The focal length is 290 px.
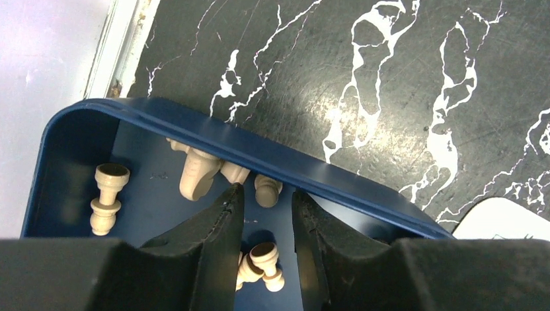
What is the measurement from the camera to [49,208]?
0.411 ft

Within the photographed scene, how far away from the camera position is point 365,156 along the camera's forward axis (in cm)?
16.4

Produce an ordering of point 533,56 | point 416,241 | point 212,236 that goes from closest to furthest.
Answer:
point 416,241 → point 212,236 → point 533,56

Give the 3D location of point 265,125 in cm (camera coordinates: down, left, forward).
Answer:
(-1.7, 0.5, 16.2)

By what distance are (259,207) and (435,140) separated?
0.108 metres

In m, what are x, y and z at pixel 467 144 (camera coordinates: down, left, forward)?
(-0.006, -0.108, 0.161)

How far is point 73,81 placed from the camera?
0.180 metres

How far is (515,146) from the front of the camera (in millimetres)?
160

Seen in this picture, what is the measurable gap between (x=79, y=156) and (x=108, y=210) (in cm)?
4.0

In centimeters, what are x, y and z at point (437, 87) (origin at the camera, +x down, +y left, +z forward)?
(-3.7, -8.8, 15.5)

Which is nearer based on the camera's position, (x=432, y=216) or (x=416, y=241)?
(x=416, y=241)

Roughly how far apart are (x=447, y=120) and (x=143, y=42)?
17.4cm

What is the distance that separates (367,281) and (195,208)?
14.3cm

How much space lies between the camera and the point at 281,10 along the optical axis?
0.491 feet

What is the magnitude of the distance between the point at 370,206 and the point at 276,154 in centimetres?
4.7

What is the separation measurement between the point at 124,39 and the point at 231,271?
145 millimetres

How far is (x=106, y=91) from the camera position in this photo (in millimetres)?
175

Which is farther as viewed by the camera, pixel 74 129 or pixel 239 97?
pixel 239 97

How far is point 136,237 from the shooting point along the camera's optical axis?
0.176 meters

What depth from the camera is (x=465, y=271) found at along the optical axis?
0.032 metres

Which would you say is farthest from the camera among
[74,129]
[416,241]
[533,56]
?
[533,56]

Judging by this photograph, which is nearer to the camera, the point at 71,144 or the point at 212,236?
the point at 212,236

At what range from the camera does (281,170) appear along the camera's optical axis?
11.2 cm
